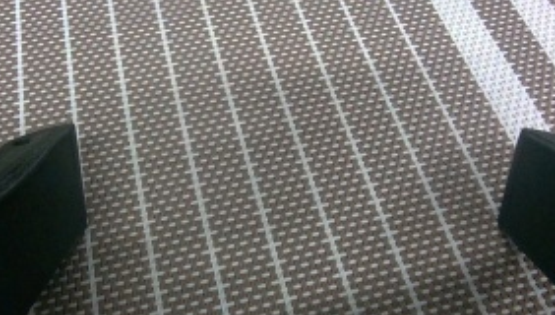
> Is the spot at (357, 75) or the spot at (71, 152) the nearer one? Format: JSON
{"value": "spot at (71, 152)"}
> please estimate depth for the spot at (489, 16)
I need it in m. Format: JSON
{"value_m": 0.122}
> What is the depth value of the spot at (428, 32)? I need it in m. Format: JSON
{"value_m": 0.119}
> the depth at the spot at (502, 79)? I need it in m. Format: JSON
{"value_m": 0.114}
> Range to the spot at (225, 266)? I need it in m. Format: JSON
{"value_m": 0.092}
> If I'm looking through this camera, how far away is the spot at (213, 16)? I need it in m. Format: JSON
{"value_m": 0.116}
